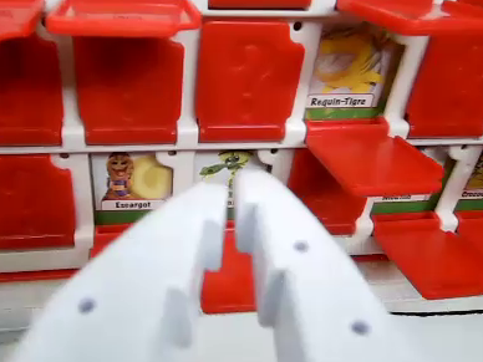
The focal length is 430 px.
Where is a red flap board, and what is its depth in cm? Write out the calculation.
Position in the image: (250, 61)
Edges: (249, 21), (249, 139)
Size in the image = 139 - 21 = 118 px
True size ≈ 3.4 cm
Depth = focal length * true size / size in the image = 430 * 3.4 / 118 = 12.4 cm
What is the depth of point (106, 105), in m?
0.12
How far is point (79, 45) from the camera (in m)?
0.11
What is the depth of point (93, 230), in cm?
14.0
